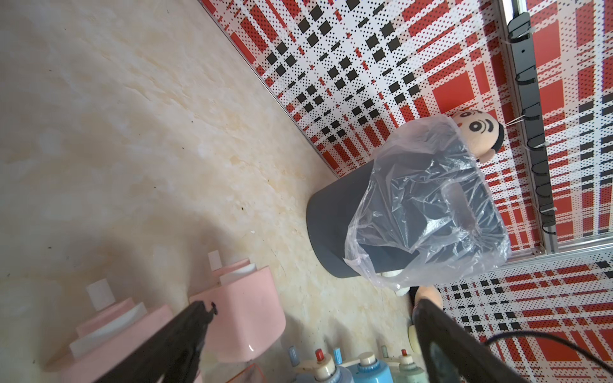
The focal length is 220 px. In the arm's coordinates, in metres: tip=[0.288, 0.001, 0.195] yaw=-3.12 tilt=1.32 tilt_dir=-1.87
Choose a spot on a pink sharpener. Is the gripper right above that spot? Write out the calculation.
Pink sharpener: at (238, 311)
Spot straight below the gripper: (141, 345)
Offset right in the image ≈ 0.039 m
Offset up in the image ≈ 0.020 m
Image right, in the arm's axes = (cos(yaw), sin(yaw)) = (cos(-3.12), sin(-3.12)) = (-1.000, -0.022)
Image up, in the arm's axes = (-sin(yaw), cos(yaw)) = (0.022, -1.000)
Move = offset right · image right + offset up · image up = 0.039 · (-1.000, -0.022) + 0.020 · (0.022, -1.000) = (-0.039, -0.021) m
Goal = tip + move = (0.288, 0.001) + (-0.039, -0.021) = (0.249, -0.020) m
Length of the move = √((-0.039)² + (-0.021)²) = 0.044 m
Lined up (within 0.02 m)? 0.044 ≥ 0.02, so no
